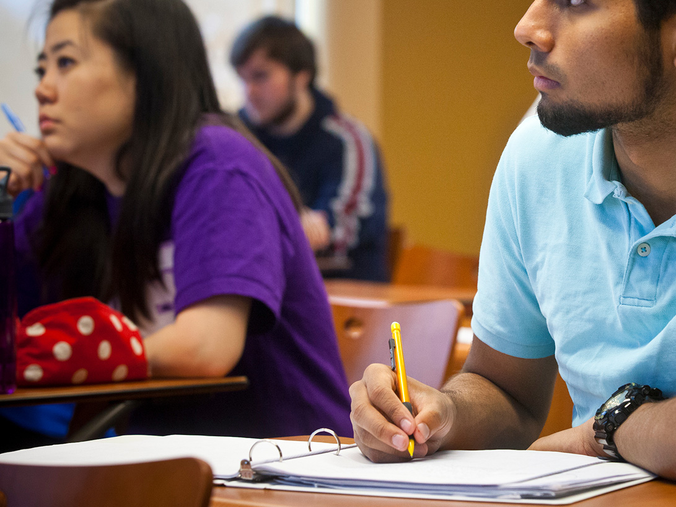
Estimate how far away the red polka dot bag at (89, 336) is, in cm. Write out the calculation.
Endpoints: (15, 345), (141, 336)
True size ≈ 12.6 cm
Apparent size = √((141 − 15)² + (345 − 336)²) = 126 px
Focal length ≈ 2500 px
Depth = focal length × true size / apparent size = 2500 × 12.6 / 126 = 250.0 cm
